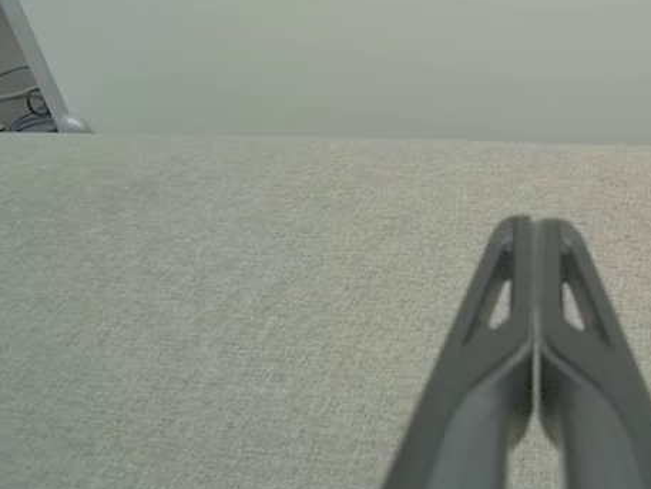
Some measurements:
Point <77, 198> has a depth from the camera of 48 centimetres.
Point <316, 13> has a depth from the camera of 70 centimetres.
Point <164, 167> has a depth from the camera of 51 centimetres.
